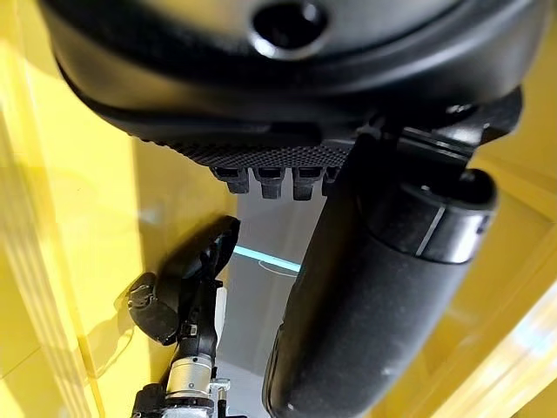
[request] How much distance separates the camera from the spot at pixel (208, 317)? (in metres) Round it. Return JSON.
[reply] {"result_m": 0.33}
[request] What's the distance from my viewpoint to the spot at pixel (341, 145)? (in metres) Round it. Return JSON.
[reply] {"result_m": 0.07}
[request] Check which of the spot at pixel (540, 290) and the spot at pixel (188, 141) is farther from the camera. Return JSON.
[reply] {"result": "spot at pixel (540, 290)"}
[request] Which is closer to where the photo was taken from, the spot at pixel (341, 125) or the spot at pixel (289, 368)? Return JSON.
[reply] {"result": "spot at pixel (341, 125)"}
[request] How far does the spot at pixel (344, 165) lie from the point of view of this shot? (in metres) Round it. Return JSON.
[reply] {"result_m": 0.07}
[request] Distance, the spot at pixel (208, 317) to the spot at pixel (540, 290)? (in metres) Round it. Return JSON.
[reply] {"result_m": 0.32}
